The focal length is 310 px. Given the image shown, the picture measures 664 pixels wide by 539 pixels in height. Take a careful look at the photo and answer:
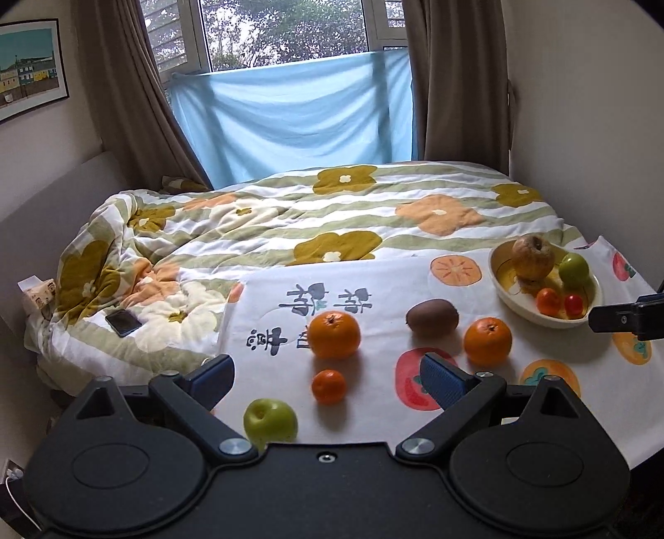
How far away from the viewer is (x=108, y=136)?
1.26 metres

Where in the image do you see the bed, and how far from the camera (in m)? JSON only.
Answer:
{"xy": [373, 208], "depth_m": 1.042}

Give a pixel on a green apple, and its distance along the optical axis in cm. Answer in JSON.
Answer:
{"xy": [269, 420], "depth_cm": 26.0}

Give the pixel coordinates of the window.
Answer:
[281,34]

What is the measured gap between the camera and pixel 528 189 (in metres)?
1.02

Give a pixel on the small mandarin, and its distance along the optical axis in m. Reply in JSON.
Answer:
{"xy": [328, 387], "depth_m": 0.303}

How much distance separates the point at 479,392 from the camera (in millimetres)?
85

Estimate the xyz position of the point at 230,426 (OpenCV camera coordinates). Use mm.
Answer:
(-105, 151, 302)

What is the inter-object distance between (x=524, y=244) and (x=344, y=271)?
11.27 inches

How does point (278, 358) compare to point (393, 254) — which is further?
point (393, 254)

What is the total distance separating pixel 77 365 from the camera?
62.6 cm

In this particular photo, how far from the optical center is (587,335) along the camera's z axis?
314 millimetres

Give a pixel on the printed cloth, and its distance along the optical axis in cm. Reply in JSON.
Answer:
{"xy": [373, 420], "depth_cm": 29.4}

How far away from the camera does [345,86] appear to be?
1386mm

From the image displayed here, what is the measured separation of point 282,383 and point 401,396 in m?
0.14

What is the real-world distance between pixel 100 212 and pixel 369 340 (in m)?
1.01

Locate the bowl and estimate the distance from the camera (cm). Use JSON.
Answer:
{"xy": [505, 297], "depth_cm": 36.2}

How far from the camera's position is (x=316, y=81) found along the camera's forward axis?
1.36m

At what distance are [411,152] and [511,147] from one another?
58.5 centimetres

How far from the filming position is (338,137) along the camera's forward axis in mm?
1560

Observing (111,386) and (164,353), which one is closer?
(111,386)

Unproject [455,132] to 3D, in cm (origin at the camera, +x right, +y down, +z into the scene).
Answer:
(66.8, -80.7, 136.9)

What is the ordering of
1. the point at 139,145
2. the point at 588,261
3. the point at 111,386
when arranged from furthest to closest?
1. the point at 139,145
2. the point at 588,261
3. the point at 111,386
